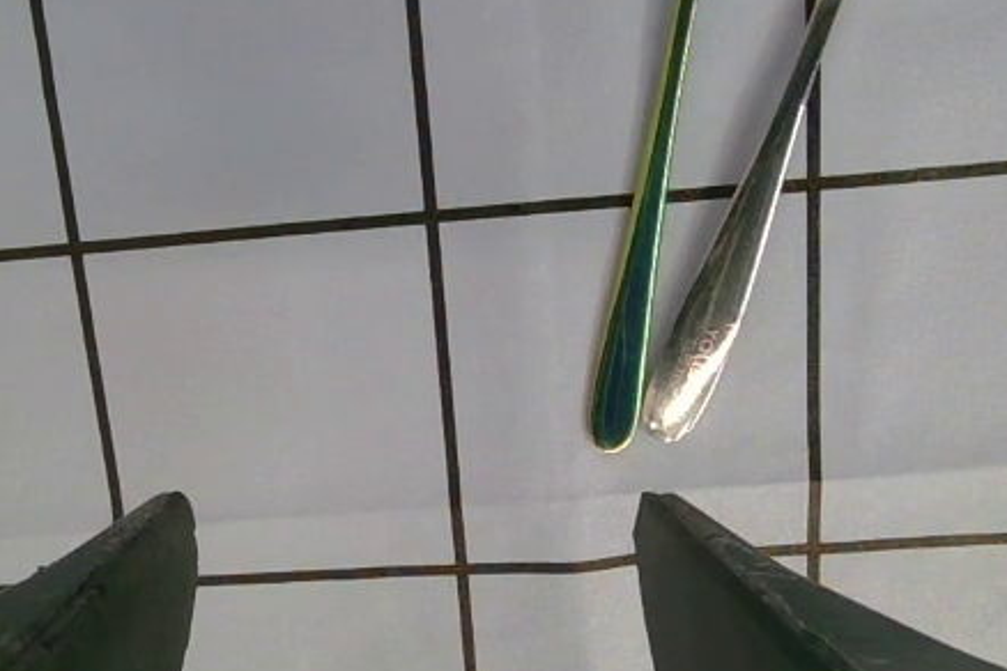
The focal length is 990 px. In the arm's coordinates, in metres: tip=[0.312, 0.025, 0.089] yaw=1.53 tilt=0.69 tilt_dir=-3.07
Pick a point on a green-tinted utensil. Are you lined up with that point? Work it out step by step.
Green-tinted utensil: pixel (658, 187)
Spot straight below the gripper: (452, 405)
Error right in the picture ≈ 0.045 m
Error up in the picture ≈ 0.049 m
Picture right, in the arm's axes = (cos(yaw), sin(yaw)) = (cos(1.53), sin(1.53)) = (0.041, 0.999)
Picture up, in the arm's axes = (-sin(yaw), cos(yaw)) = (-0.999, 0.041)
Move = error right × picture right + error up × picture up = 0.045 × (0.041, 0.999) + 0.049 × (-0.999, 0.041) = (-0.047, 0.047) m
New position = tip + move = (0.312, 0.025) + (-0.047, 0.047) = (0.265, 0.072) m
Length of the move = √((-0.047)² + 0.047²) = 0.066 m
Lined up (within 0.02 m)? 0.066 ≥ 0.02, so no
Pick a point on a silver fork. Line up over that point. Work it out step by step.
Silver fork: pixel (755, 207)
Spot straight below the gripper: (452, 405)
Error right in the picture ≈ 0.066 m
Error up in the picture ≈ 0.044 m
Picture right, in the arm's axes = (cos(yaw), sin(yaw)) = (cos(1.53), sin(1.53)) = (0.041, 0.999)
Picture up, in the arm's axes = (-sin(yaw), cos(yaw)) = (-0.999, 0.041)
Move = error right × picture right + error up × picture up = 0.066 × (0.041, 0.999) + 0.044 × (-0.999, 0.041) = (-0.041, 0.068) m
New position = tip + move = (0.312, 0.025) + (-0.041, 0.068) = (0.271, 0.093) m
Length of the move = √((-0.041)² + 0.068²) = 0.079 m
Lined up before the move (within 0.02 m)? 0.079 ≥ 0.02, so no
